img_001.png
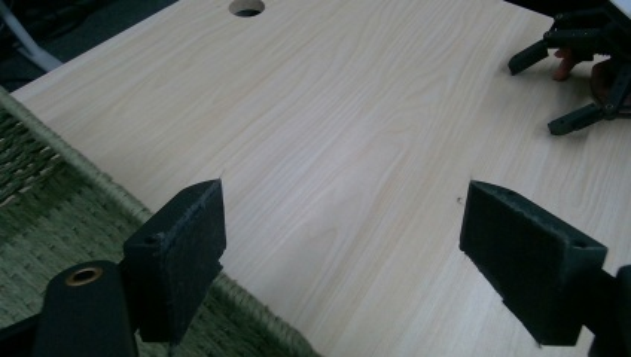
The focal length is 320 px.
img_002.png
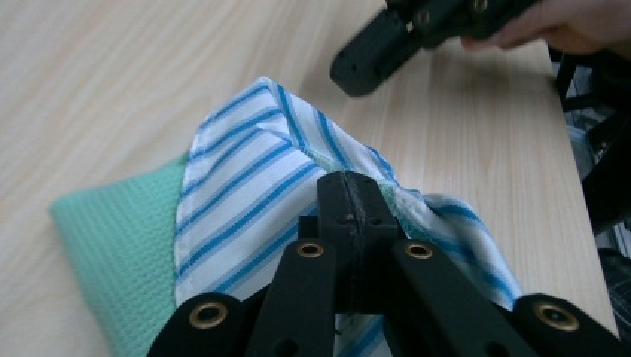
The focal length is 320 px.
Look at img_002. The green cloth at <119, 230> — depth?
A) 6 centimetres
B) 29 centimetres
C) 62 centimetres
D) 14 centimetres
D) 14 centimetres
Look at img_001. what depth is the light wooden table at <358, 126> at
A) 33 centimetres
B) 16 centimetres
A) 33 centimetres
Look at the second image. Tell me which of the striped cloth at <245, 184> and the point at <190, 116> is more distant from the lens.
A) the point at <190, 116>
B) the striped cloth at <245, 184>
A) the point at <190, 116>
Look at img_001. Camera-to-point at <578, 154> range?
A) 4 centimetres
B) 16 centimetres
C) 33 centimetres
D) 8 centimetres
C) 33 centimetres
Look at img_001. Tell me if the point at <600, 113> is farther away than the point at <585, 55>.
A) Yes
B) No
B) No
